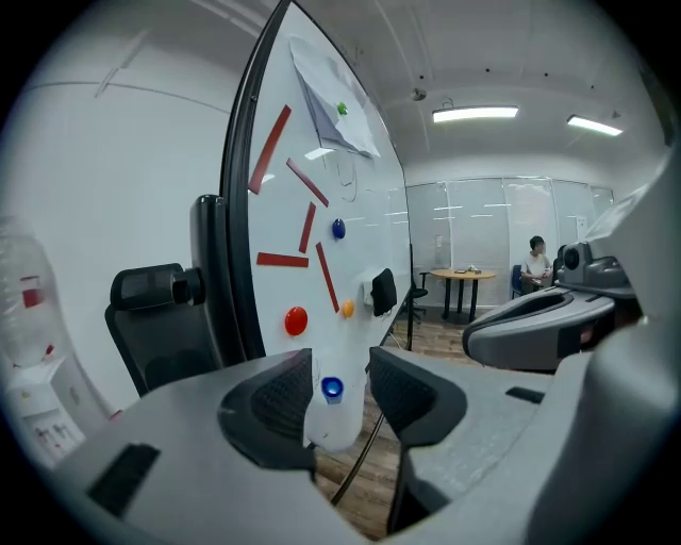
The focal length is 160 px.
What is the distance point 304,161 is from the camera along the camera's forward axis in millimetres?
170

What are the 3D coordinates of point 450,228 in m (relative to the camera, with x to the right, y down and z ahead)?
(1.939, -0.758, 2.486)

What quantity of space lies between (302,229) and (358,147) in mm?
266

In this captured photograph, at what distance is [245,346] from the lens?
0.109 metres

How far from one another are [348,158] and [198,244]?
29.5 centimetres

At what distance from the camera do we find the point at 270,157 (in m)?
0.129

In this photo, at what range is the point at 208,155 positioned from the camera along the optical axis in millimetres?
86

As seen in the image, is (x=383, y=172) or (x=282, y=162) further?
(x=383, y=172)

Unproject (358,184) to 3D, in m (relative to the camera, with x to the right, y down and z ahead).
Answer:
(0.035, -0.178, 0.306)

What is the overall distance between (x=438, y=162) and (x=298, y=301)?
140.02 inches

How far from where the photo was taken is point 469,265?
2372 mm

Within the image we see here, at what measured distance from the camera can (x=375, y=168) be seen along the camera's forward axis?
1.372 feet

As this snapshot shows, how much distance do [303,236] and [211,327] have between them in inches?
4.87

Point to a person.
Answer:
[534, 261]

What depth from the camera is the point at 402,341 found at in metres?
1.860

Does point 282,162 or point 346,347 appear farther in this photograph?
point 346,347

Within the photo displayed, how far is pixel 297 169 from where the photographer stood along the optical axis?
16.0 cm

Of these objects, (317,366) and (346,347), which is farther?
(346,347)
